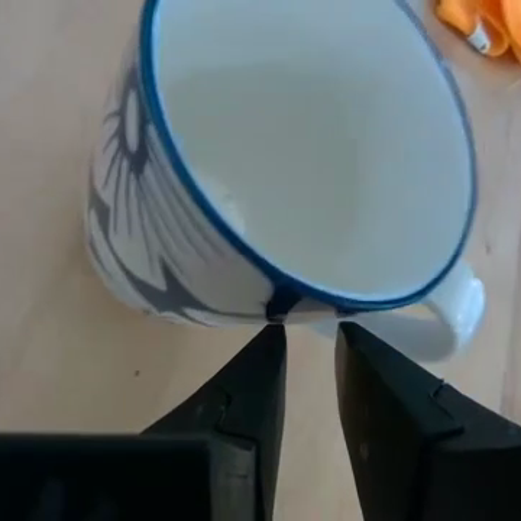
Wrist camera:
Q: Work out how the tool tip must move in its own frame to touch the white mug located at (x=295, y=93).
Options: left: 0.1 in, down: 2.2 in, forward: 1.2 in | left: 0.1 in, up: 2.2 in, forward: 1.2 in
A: left: 0.1 in, up: 2.2 in, forward: 1.2 in
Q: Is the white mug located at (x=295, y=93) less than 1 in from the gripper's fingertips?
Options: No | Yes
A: No
